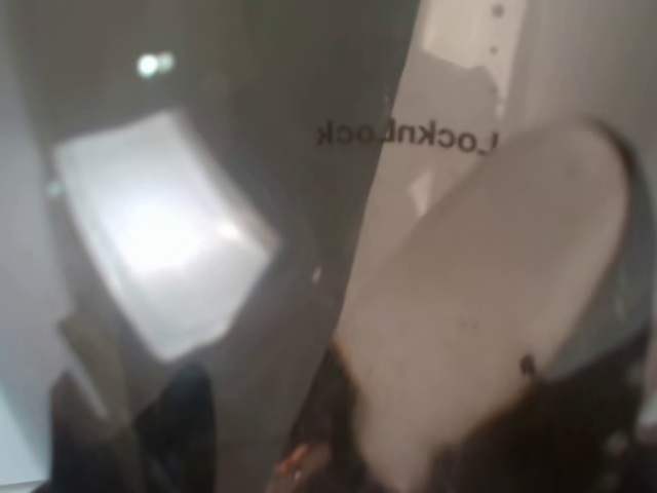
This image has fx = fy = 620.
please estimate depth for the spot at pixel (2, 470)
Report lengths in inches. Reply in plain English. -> The distance between the lens and the spot at pixel (2, 470) is 14.1 in.
